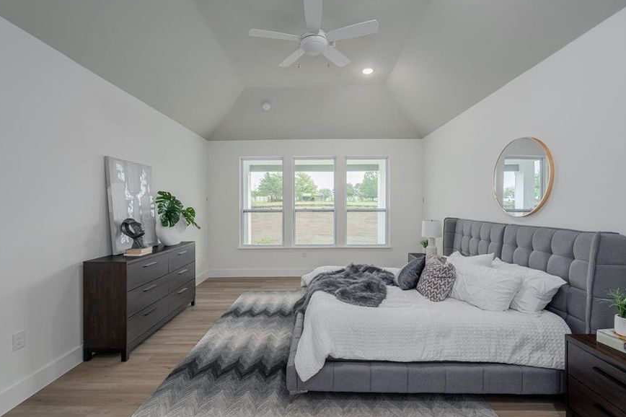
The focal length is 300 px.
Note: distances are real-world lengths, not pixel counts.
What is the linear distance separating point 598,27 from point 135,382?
14.3 feet

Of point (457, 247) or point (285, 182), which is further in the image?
point (285, 182)

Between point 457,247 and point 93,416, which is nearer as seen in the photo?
point 93,416

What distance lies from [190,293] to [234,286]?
3.69 ft

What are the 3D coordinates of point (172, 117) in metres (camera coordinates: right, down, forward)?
(-2.09, -1.34, 4.45)

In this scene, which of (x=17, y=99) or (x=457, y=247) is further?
(x=457, y=247)

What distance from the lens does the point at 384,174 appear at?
599cm

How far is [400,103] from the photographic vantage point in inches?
200

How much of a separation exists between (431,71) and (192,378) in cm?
419

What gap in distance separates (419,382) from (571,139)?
2.21 metres

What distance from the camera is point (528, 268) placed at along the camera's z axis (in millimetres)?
2518

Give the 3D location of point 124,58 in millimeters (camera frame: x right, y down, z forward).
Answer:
(-1856, -1475, 2957)

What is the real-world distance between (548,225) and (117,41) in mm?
4197

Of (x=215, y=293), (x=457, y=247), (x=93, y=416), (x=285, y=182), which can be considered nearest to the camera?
(x=93, y=416)

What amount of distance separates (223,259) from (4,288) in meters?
3.92

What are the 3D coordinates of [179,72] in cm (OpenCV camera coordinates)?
(-163, -166, 365)

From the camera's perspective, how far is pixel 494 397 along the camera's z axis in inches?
86.1

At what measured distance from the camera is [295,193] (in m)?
6.00

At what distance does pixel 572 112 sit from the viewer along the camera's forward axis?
92.3 inches

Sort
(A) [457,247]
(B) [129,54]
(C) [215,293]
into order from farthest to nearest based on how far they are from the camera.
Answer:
(C) [215,293]
(A) [457,247]
(B) [129,54]

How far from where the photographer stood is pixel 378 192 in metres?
6.01

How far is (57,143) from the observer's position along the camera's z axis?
2491mm

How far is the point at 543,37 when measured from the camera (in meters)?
2.42
